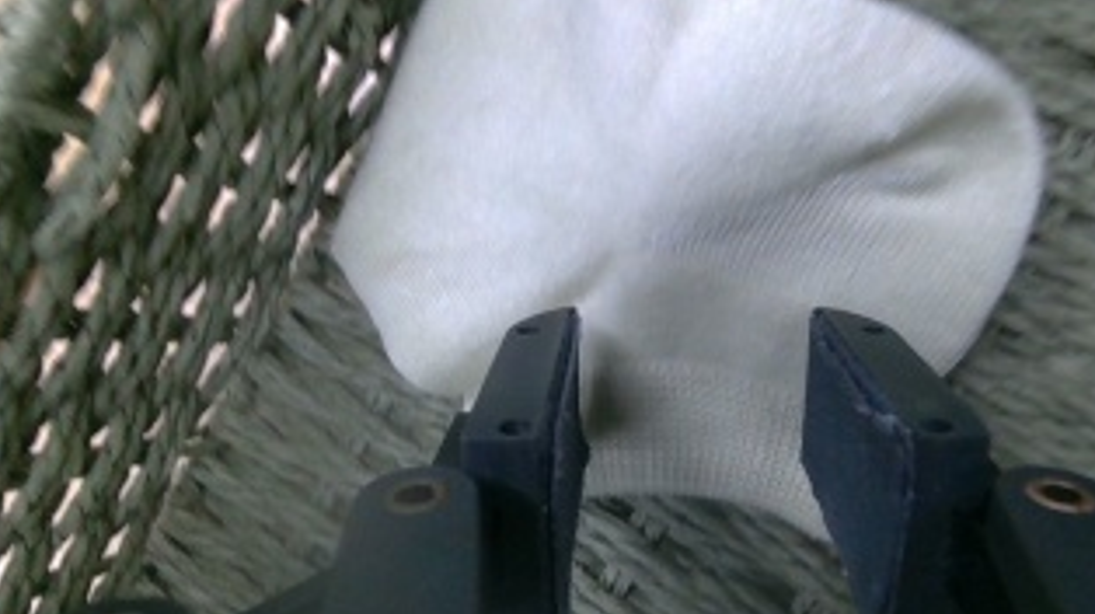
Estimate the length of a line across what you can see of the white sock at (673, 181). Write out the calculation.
True size ≈ 9.7 cm
Edges: (402, 61), (985, 320)
Size in the image = √((985 - 402)² + (320 - 61)²) = 638 px
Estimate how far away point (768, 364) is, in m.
0.111
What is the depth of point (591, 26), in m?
0.103
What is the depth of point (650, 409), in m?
0.113
